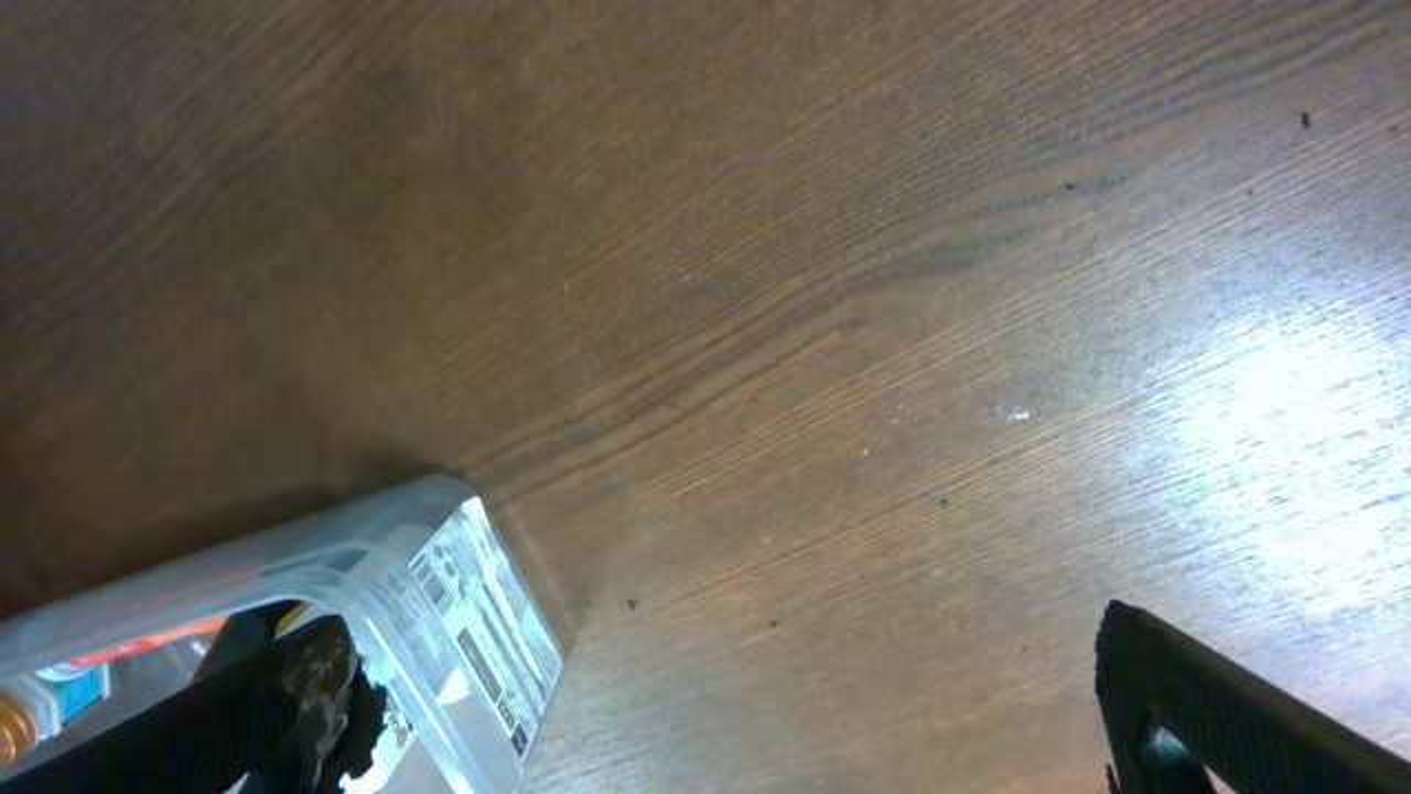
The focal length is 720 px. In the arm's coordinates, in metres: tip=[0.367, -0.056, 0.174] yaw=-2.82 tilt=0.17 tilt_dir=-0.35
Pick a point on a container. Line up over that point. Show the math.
Container: at (393, 561)
Where the gripper would land: (768, 334)
Gap right in the picture ≈ -0.120 m
Gap up in the picture ≈ -0.066 m
Picture right, in the arm's axes = (cos(yaw), sin(yaw)) = (cos(-2.82), sin(-2.82)) = (-0.949, -0.316)
Picture up, in the arm's axes = (-sin(yaw), cos(yaw)) = (0.316, -0.949)
Move = gap right × picture right + gap up × picture up = -0.120 × (-0.949, -0.316) + (-0.066) × (0.316, -0.949) = (0.093, 0.101) m
New position = tip + move = (0.367, -0.056) + (0.093, 0.101) = (0.460, 0.045) m
Distance to move = √(0.093² + 0.101²) = 0.137 m
Lined up before the move (within 0.02 m)? 0.137 ≥ 0.02, so no
